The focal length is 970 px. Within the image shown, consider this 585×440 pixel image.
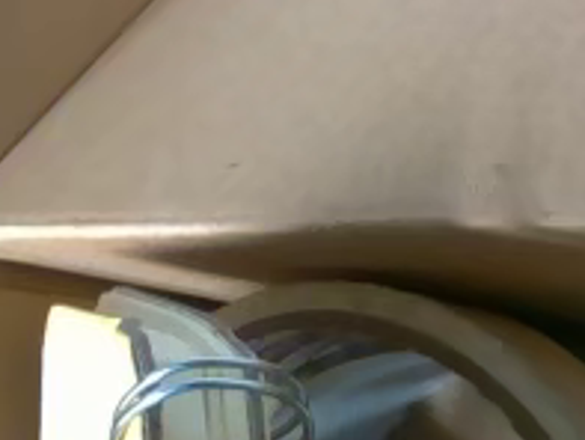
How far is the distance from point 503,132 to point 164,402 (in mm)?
50

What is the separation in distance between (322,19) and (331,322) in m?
0.048

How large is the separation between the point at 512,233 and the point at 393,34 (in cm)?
4.6

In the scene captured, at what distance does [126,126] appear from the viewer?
0.471 feet

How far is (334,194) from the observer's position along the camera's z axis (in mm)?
112

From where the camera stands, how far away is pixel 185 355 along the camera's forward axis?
0.089 m

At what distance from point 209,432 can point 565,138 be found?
0.051 m

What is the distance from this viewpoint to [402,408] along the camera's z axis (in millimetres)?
201

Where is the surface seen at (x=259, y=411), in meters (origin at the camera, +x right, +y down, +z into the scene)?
(-0.003, 0.017, 0.082)

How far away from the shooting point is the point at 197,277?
137 millimetres

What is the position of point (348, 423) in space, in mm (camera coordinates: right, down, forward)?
(11, 42, 198)

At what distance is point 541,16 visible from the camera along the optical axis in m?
0.125

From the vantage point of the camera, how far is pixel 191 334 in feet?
0.299

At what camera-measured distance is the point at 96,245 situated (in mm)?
130

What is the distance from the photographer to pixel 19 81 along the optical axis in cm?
15.5

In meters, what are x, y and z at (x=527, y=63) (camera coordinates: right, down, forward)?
(0.027, -0.018, 0.118)
